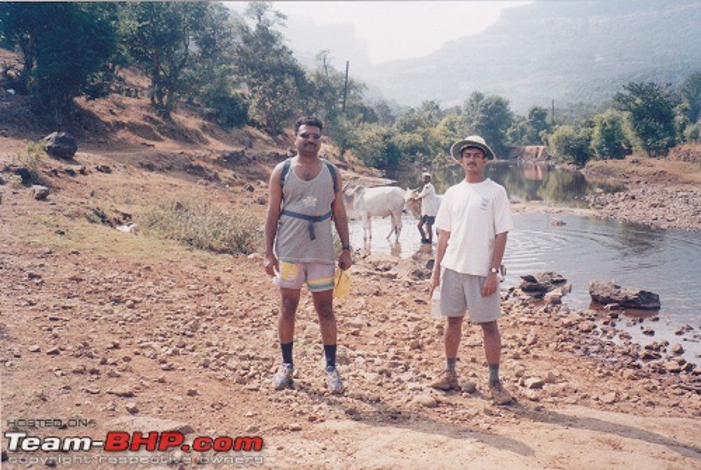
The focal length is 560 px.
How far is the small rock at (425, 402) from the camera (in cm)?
444.1
